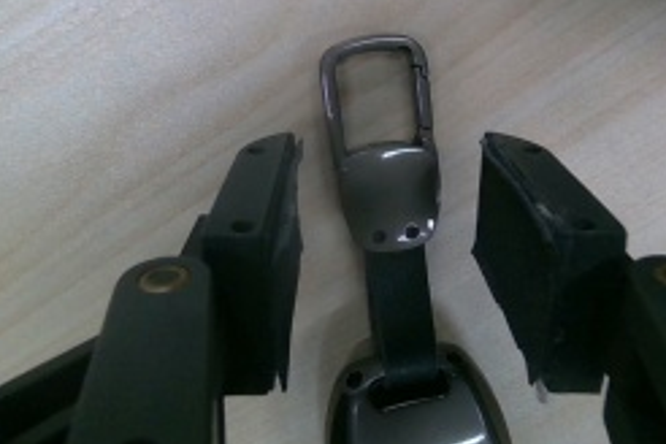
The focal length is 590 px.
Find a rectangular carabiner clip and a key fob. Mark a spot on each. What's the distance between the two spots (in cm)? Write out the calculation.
Rectangular carabiner clip: at (380, 90), depth ≈ 12.0 cm
Key fob: at (396, 266), depth ≈ 11.8 cm
Difference across the image ≈ 3.6 cm
Depth difference = 12.0 - 11.8 = 0.2 cm
Straight-line distance = sqrt(difference across the image^2 + depth difference^2) = sqrt(3.6^2 + 0.2^2) = 3.6 cm
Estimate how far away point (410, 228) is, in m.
0.118
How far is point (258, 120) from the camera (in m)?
0.119
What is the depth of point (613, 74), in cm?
12.4
